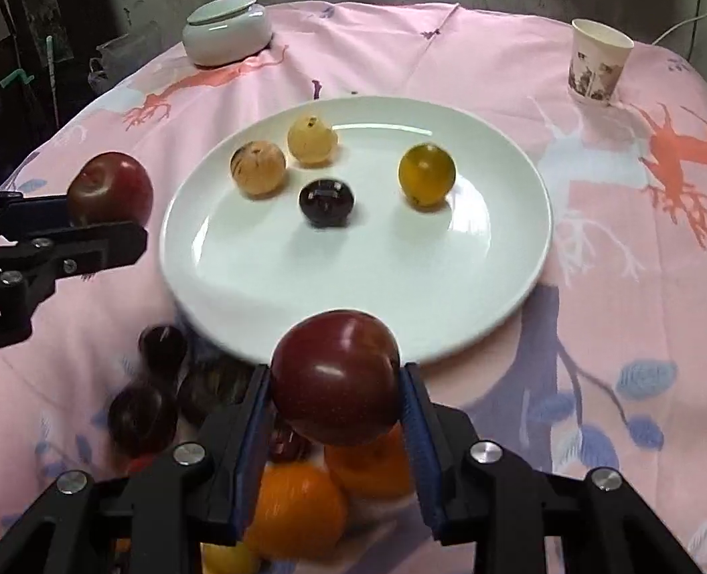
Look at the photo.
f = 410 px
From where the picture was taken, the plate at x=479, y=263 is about 24.3 centimetres away.
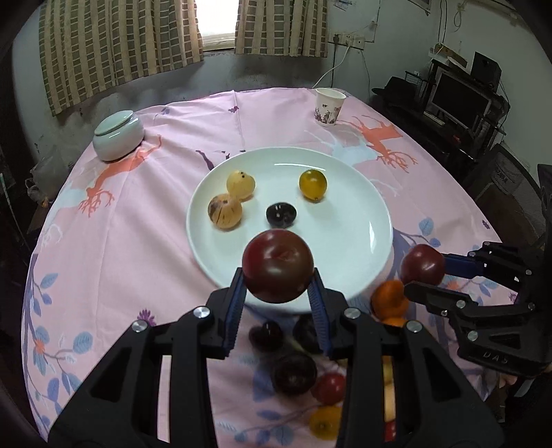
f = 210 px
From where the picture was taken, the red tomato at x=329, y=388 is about 13.3 centimetres away.
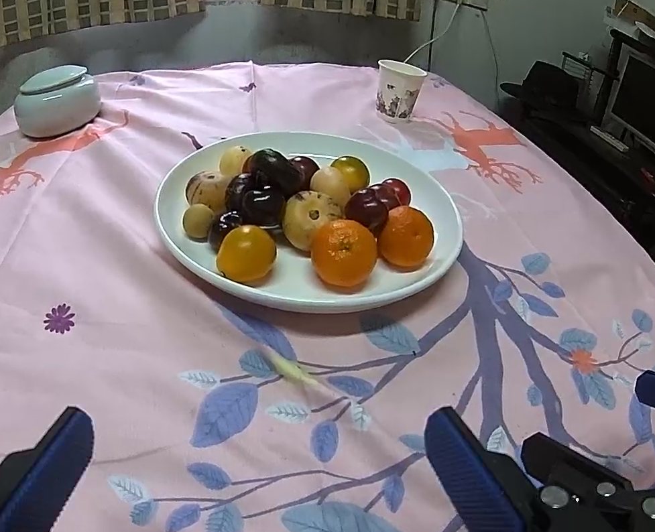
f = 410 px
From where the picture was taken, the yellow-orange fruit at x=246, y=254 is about 27.1 centimetres away.
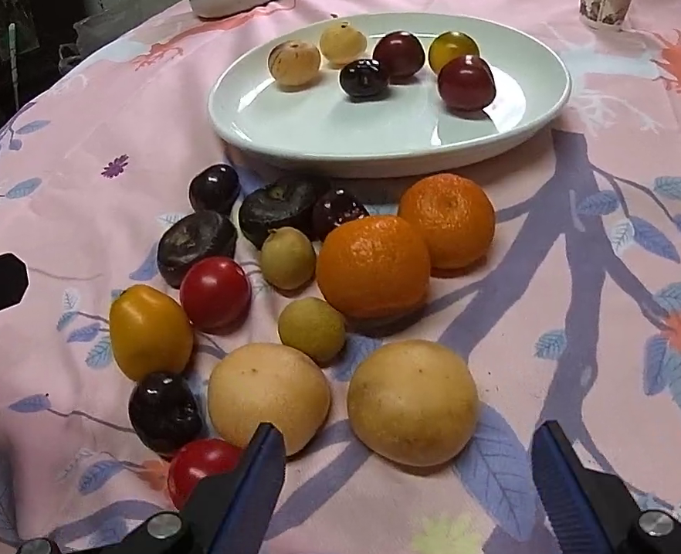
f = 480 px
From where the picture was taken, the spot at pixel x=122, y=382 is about 20.0 centimetres away.
